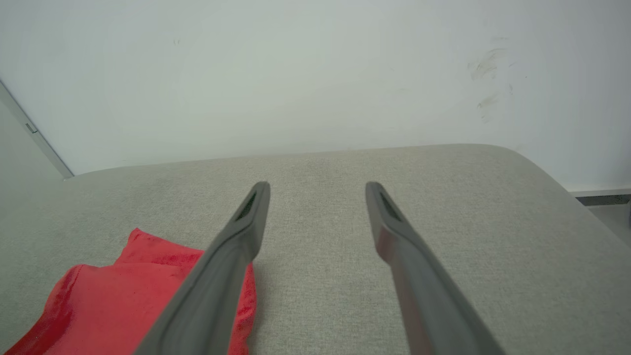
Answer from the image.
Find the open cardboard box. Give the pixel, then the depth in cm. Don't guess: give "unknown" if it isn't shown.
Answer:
unknown
How far is the surface at 65,256 from me, looking through this camera?
Answer:
approx. 34.3 centimetres
So how far is the garment at 113,290 from the surface at 394,187? Don't guess: give "unknown" if it isn't shown.
Answer:
approx. 37.9 centimetres
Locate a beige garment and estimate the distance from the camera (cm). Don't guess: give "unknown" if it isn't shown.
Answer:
unknown
